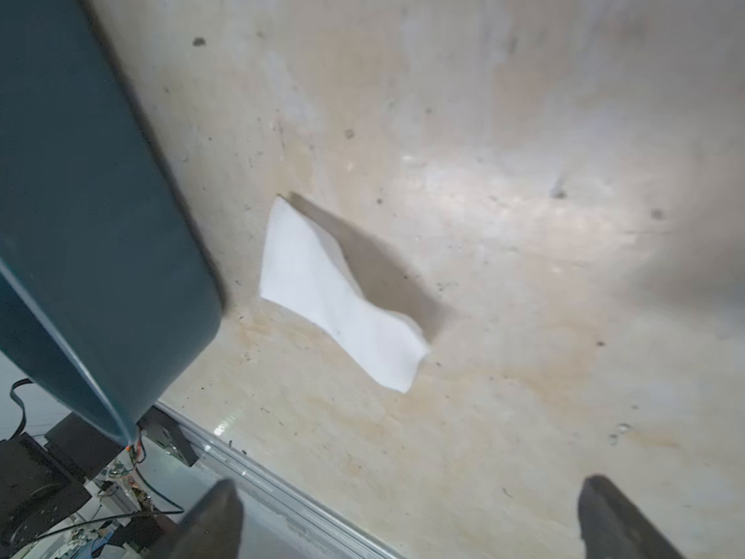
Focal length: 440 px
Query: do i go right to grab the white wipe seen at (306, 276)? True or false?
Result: False
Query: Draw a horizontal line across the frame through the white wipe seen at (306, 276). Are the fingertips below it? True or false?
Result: True.
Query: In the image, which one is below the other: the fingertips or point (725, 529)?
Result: Point (725, 529) appears below the fingertips in the image.
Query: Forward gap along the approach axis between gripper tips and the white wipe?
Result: I'd say 8 cm.
